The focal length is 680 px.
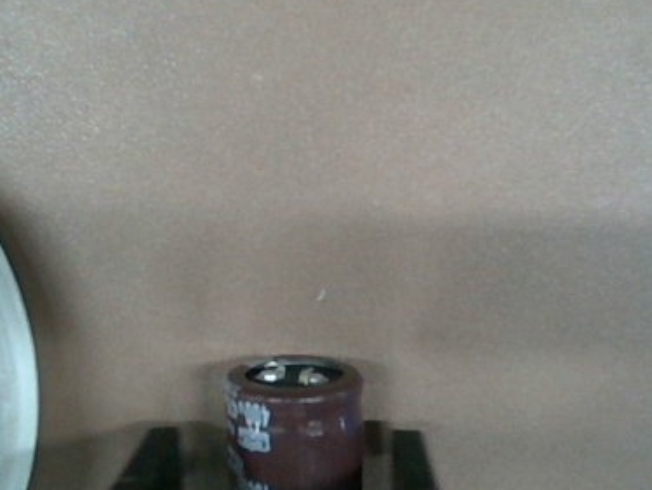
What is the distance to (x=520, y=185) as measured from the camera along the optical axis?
0.16m

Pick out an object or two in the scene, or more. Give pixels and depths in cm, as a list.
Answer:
- dark brown capacitor [294, 489]: 13.3 cm

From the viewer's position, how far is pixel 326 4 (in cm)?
15.2

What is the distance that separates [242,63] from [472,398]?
0.315ft

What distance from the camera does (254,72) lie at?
153 millimetres

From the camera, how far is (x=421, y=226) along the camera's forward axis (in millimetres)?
158

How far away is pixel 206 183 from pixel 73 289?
39 millimetres

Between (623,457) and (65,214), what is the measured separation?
0.480 feet

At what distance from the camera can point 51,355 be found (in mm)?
156

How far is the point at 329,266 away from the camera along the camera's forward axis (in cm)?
15.8

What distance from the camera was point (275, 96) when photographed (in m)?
0.15

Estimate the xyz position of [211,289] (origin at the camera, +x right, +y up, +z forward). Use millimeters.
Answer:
(-27, -10, 157)

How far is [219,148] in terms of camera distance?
154 millimetres

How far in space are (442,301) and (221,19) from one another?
8.3cm

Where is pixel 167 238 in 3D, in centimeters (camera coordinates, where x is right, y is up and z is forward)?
(-3.7, 0.1, 15.6)
